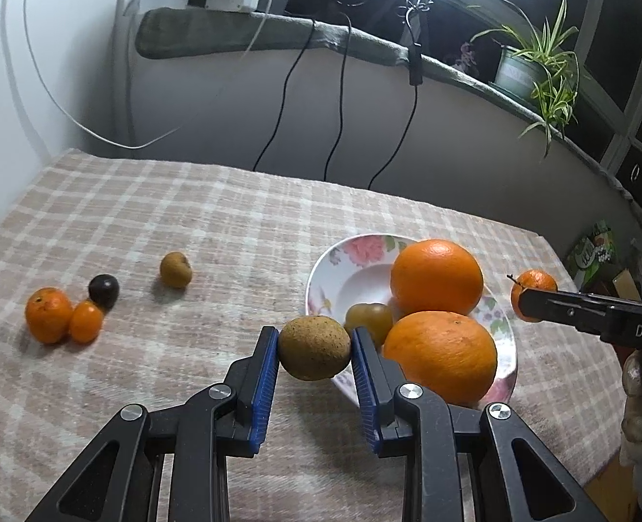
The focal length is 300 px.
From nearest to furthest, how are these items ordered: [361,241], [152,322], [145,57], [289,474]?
[289,474]
[152,322]
[361,241]
[145,57]

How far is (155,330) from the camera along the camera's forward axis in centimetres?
17.9

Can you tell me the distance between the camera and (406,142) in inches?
18.36

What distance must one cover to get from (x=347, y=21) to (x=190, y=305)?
0.460 m

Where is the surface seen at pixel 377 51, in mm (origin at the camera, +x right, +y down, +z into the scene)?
(86, -314, 363)

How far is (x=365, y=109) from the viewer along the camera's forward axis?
1.400 ft

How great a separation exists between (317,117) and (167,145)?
0.879 feet

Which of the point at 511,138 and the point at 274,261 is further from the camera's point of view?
the point at 511,138

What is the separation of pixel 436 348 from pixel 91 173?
395 millimetres

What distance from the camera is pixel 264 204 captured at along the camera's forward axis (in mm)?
307

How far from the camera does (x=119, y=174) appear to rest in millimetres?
284

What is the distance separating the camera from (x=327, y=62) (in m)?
0.373

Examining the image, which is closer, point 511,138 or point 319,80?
point 319,80

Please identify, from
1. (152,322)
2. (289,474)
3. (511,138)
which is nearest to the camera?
(289,474)

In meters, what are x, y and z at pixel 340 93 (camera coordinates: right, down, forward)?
(0.031, -0.258, 0.408)

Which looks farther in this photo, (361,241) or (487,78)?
(487,78)

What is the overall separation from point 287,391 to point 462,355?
10.7cm

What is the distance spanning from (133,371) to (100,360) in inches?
1.06

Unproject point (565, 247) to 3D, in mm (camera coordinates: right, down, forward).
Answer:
(733, -38, 672)

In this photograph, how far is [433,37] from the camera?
883mm

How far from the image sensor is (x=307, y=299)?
18.9 centimetres

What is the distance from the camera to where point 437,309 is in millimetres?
204

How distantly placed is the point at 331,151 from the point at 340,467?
449 millimetres
